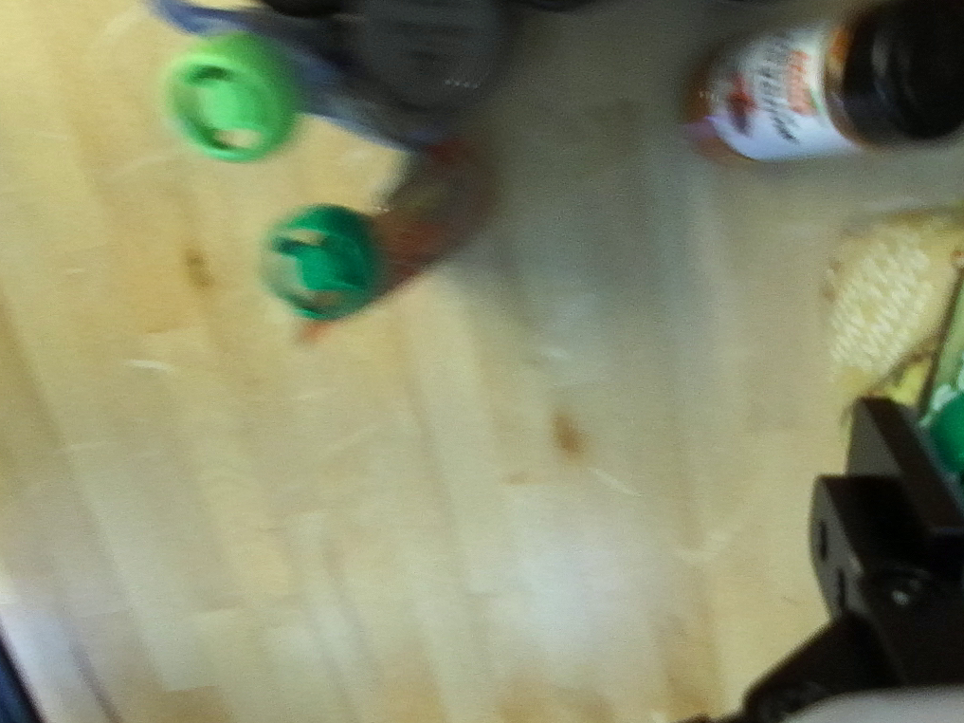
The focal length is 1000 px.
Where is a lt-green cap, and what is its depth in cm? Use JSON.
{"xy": [233, 90], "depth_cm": 24.9}
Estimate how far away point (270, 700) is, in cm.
51.3
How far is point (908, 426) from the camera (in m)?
0.154
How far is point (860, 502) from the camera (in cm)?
14.3
